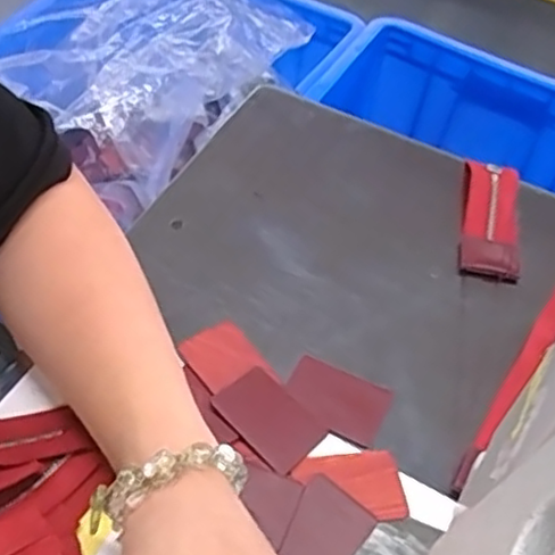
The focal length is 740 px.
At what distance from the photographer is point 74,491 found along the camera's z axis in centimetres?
33.2

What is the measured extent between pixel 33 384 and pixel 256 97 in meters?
0.259

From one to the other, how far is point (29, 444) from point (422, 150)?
31.4cm

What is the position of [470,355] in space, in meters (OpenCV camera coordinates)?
(0.106, 0.043, 0.408)

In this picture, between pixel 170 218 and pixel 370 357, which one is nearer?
pixel 370 357

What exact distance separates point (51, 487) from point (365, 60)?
0.753m

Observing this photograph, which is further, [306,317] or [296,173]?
[296,173]

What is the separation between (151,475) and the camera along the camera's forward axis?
278 mm

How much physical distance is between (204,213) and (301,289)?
0.081 meters

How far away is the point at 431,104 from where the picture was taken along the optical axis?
95.2 cm

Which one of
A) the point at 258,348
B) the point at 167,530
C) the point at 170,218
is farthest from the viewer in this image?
the point at 170,218

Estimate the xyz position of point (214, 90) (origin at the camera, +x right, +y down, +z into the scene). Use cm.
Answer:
(-6.3, -18.6, 73.7)

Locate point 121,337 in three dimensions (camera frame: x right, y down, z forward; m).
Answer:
(-0.068, 0.026, 0.316)

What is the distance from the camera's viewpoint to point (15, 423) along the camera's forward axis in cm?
35.6

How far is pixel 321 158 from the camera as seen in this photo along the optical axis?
1.623 feet

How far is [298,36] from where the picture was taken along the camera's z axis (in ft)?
2.659

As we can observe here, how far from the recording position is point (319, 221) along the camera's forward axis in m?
0.459

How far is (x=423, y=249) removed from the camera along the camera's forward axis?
17.81 inches

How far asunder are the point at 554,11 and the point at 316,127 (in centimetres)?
208.9

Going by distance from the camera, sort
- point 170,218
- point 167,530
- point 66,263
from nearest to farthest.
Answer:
point 167,530 < point 66,263 < point 170,218

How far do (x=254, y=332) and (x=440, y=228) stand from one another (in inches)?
5.68

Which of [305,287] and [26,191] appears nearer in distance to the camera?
[26,191]

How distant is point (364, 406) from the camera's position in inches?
14.95
